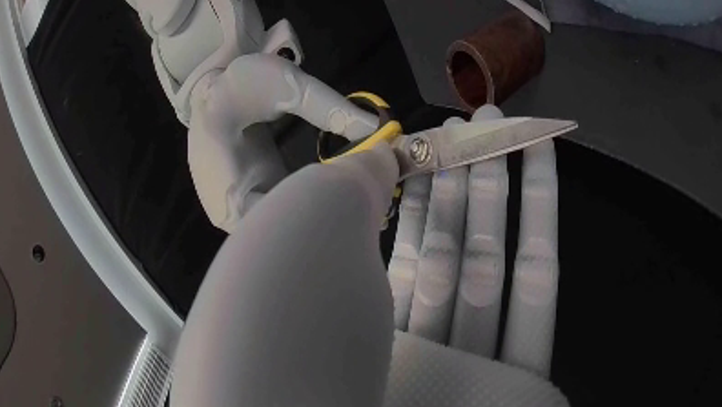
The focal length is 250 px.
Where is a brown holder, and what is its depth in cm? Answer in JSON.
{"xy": [504, 55], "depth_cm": 23.1}
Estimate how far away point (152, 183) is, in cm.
97.8
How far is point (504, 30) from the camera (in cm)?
23.5
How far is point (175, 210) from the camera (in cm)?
105.8
